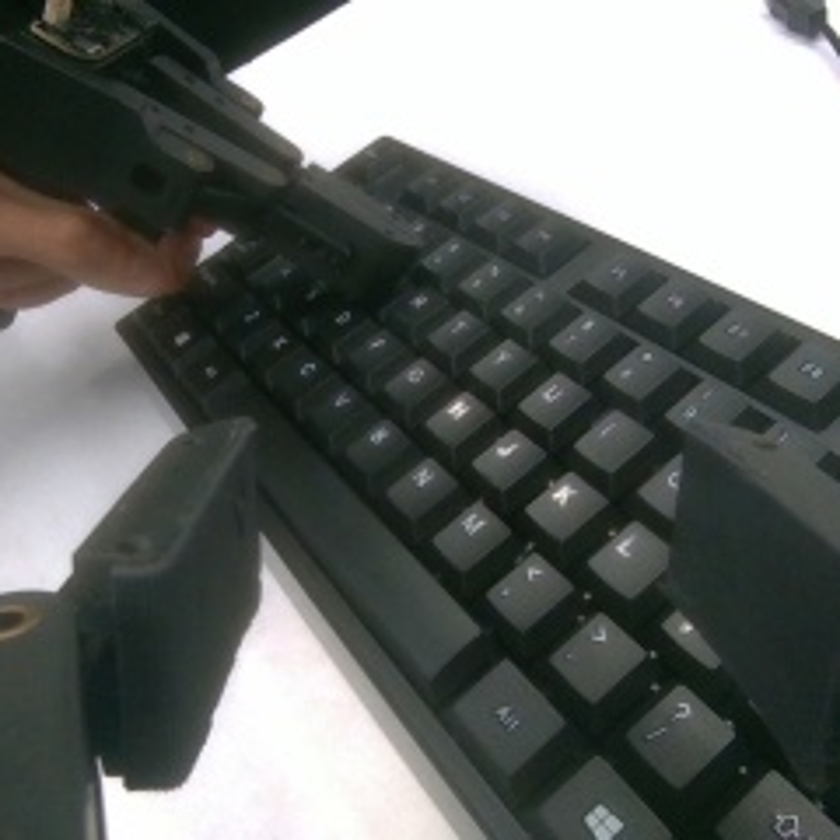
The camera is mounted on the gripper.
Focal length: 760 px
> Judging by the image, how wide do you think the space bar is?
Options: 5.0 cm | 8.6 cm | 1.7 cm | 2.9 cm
1.7 cm
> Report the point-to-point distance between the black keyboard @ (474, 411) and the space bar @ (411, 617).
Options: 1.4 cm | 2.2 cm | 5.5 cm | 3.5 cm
5.5 cm
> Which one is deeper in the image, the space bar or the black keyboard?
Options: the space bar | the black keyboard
the black keyboard
